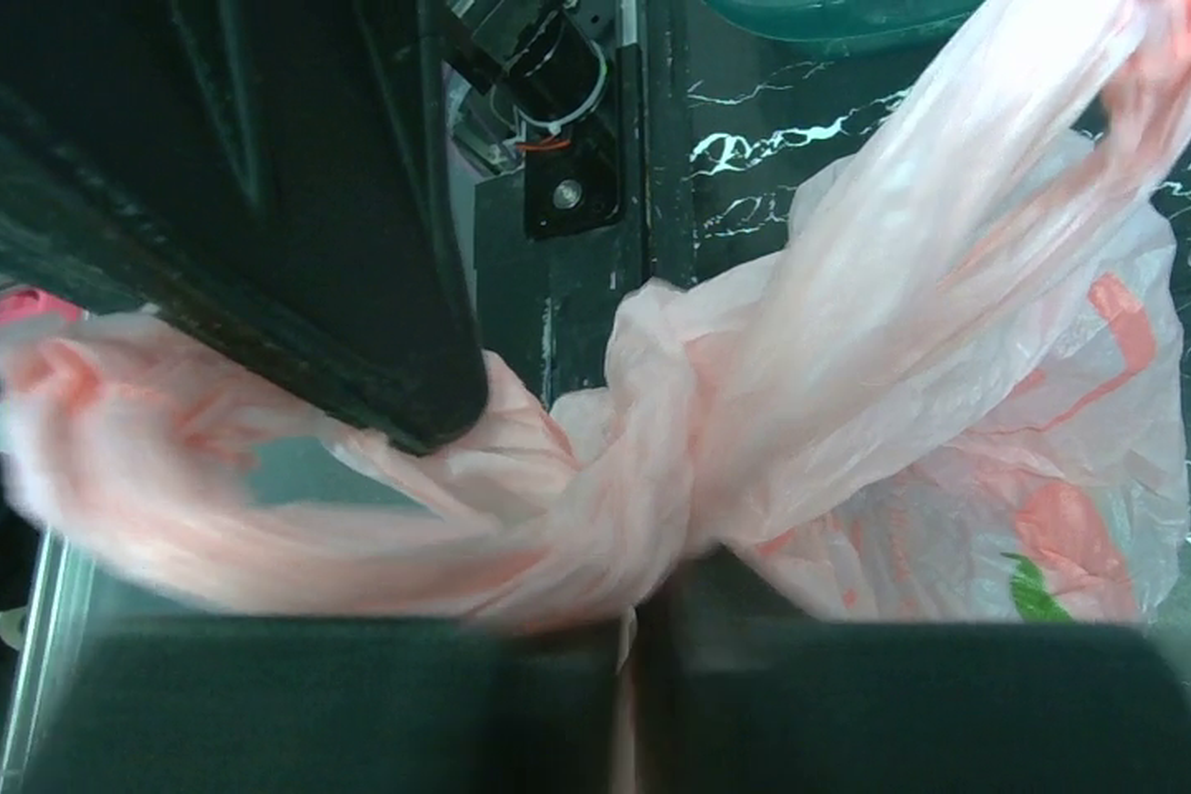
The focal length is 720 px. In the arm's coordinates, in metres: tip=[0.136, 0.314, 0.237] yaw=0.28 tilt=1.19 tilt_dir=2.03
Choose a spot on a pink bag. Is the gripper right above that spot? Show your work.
Pink bag: pixel (948, 288)
Going straight down, the gripper lands at: (650, 496)
Gap right in the image ~ 0.061 m
Gap up in the image ~ 0.026 m
Image right, in the arm's axes = (cos(yaw), sin(yaw)) = (cos(0.28), sin(0.28)) = (0.961, 0.276)
Image up, in the arm's axes = (-sin(yaw), cos(yaw)) = (-0.276, 0.961)
Move = gap right * image right + gap up * image up = 0.061 * (0.961, 0.276) + 0.026 * (-0.276, 0.961) = (0.051, 0.042) m
Target = tip + move = (0.136, 0.314) + (0.051, 0.042) = (0.187, 0.356) m
Distance to move = sqrt(0.051**2 + 0.042**2) = 0.066 m
Lined up (within 0.02 m)? 0.066 >= 0.02, so no
